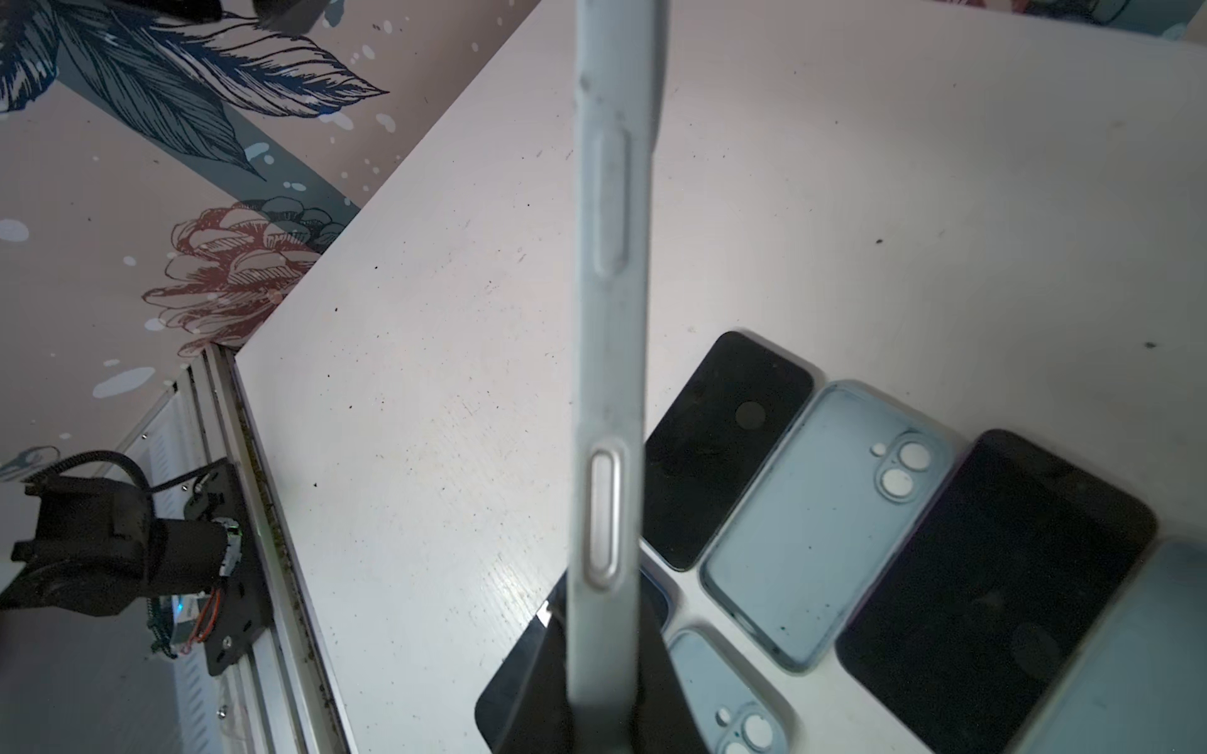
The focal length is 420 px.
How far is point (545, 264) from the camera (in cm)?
40.4
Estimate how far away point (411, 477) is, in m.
0.381
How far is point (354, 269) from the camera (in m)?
0.521
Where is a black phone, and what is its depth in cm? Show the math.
Pixel: (987, 601)
Edge pixels: (902, 721), (1079, 469)
Size in pixels = sqrt((1079 - 902)**2 + (721 - 469)**2) = 308 px
True size ~ 14.5 cm
Distance = focal length * true size / size in pixels = 420 * 14.5 / 308 = 19.8 cm
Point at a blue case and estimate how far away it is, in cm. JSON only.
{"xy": [727, 708], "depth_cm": 23.7}
